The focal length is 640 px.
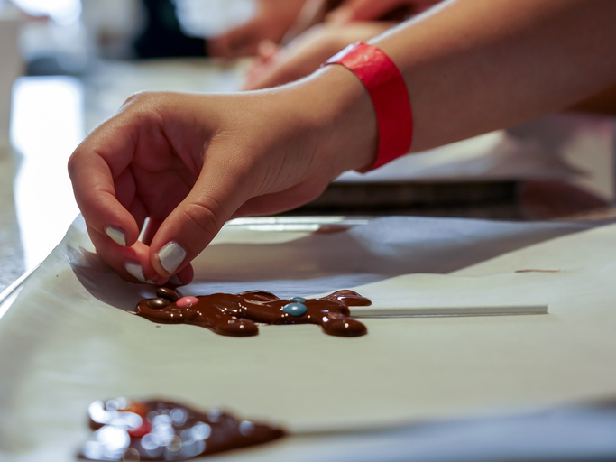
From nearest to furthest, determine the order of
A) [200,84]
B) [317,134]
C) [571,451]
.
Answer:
[571,451]
[317,134]
[200,84]

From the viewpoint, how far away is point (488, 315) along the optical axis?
0.38 metres

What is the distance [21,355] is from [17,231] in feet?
1.15

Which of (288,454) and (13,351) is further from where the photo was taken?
(13,351)

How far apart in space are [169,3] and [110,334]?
284cm

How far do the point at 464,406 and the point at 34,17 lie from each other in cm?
443

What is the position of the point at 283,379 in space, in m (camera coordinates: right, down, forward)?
(-0.01, 0.07, 0.29)

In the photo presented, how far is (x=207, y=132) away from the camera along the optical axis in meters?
0.43

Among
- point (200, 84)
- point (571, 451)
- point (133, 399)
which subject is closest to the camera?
point (571, 451)

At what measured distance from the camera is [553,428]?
232 mm

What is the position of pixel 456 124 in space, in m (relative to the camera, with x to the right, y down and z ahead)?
(0.13, -0.09, 0.55)

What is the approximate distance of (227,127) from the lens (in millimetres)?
428

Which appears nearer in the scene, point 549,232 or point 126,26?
point 549,232

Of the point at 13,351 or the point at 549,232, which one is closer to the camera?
the point at 13,351

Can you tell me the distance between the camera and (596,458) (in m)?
0.22

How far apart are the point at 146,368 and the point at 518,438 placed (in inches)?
6.7

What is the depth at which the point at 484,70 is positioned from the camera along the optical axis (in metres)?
0.53

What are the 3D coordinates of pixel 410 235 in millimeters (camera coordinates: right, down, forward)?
(89, 4, 557)

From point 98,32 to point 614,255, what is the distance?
7.12ft

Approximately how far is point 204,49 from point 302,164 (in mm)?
2719

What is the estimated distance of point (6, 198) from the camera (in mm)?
729

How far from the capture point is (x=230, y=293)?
0.42 m

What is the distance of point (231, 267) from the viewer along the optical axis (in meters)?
0.49
